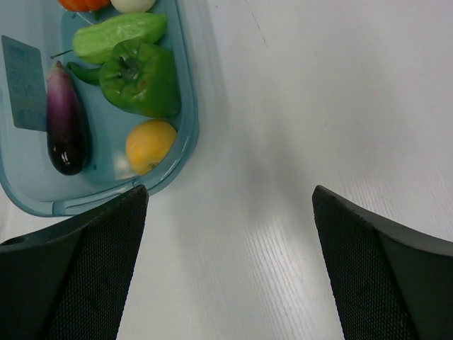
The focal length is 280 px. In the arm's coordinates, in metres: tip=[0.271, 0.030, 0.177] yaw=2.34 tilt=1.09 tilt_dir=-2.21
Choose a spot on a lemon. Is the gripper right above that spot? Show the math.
Lemon: pixel (149, 145)
Going straight down, the gripper lands at: (273, 212)
Offset right in the picture ≈ -0.119 m
Offset up in the picture ≈ 0.069 m
Picture right, in the arm's axes = (cos(yaw), sin(yaw)) = (cos(2.34), sin(2.34)) = (-0.696, 0.718)
Picture up, in the arm's axes = (-sin(yaw), cos(yaw)) = (-0.718, -0.696)
Move = offset right · picture right + offset up · picture up = -0.119 · (-0.696, 0.718) + 0.069 · (-0.718, -0.696) = (0.033, -0.133) m
Target = tip + move = (0.271, 0.030) + (0.033, -0.133) = (0.304, -0.103) m
Length of the move = √(0.033² + (-0.133)²) = 0.137 m
Lined up (within 0.02 m)? 0.137 ≥ 0.02, so no
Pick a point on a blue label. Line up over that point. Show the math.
Blue label: pixel (25, 84)
Going straight down, the gripper lands at: (273, 212)
Offset right in the picture ≈ -0.310 m
Offset up in the picture ≈ 0.168 m
Picture right, in the arm's axes = (cos(yaw), sin(yaw)) = (cos(2.34), sin(2.34)) = (-0.696, 0.718)
Picture up, in the arm's axes = (-sin(yaw), cos(yaw)) = (-0.718, -0.696)
Move = offset right · picture right + offset up · picture up = -0.310 · (-0.696, 0.718) + 0.168 · (-0.718, -0.696) = (0.095, -0.340) m
Target = tip + move = (0.271, 0.030) + (0.095, -0.340) = (0.366, -0.310) m
Length of the move = √(0.095² + (-0.340)²) = 0.353 m
Lined up before moving (within 0.02 m)? 0.353 ≥ 0.02, so no
